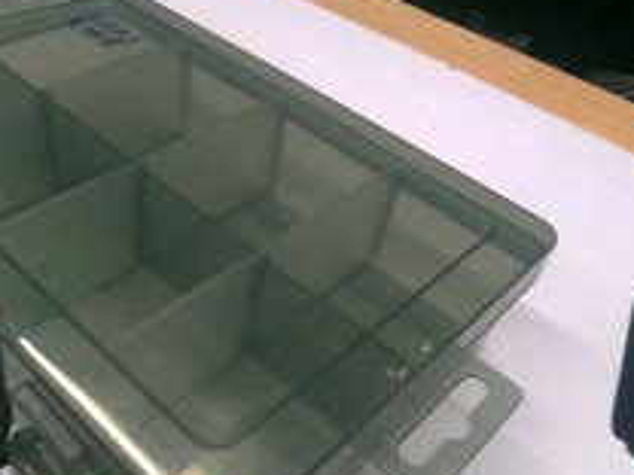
camera depth of the spot at (68, 391) (meters) ... 0.119
spatial distance the spot at (537, 156) to the spot at (446, 394) (meters) ... 0.186
the spot at (446, 394) vs the spot at (16, 38) nearer ... spot at (446, 394)
true distance the spot at (16, 38) to the spot at (108, 126) (meters) ... 0.050
shallower of the spot at (56, 312) and the spot at (108, 126) ... spot at (56, 312)
depth reading for the spot at (537, 156) (meters) ... 0.308
the spot at (574, 28) to the spot at (56, 312) straight line (meters) ... 2.042
